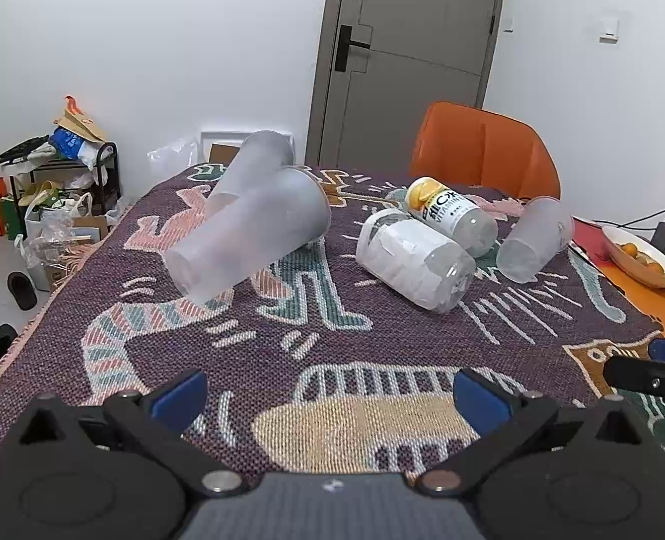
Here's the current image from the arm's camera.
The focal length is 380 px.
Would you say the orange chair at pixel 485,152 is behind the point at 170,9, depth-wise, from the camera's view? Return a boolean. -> False
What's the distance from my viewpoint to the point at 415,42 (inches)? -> 61.1
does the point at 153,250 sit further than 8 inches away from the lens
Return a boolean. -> True
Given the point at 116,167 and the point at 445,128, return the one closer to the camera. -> point at 445,128
